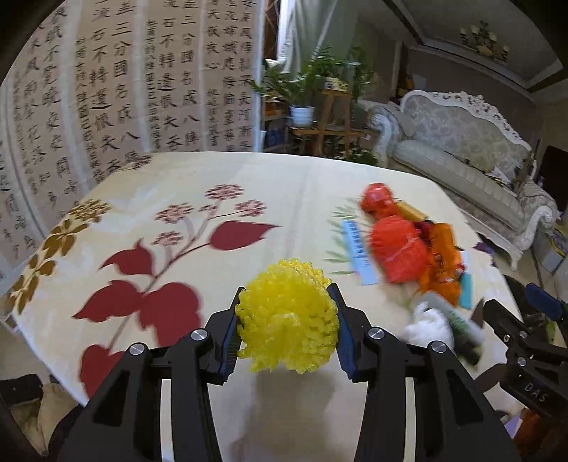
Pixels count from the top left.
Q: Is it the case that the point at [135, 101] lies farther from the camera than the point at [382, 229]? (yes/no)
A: yes
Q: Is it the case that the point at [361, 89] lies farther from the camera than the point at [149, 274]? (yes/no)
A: yes
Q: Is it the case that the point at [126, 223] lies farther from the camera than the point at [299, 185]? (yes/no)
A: no
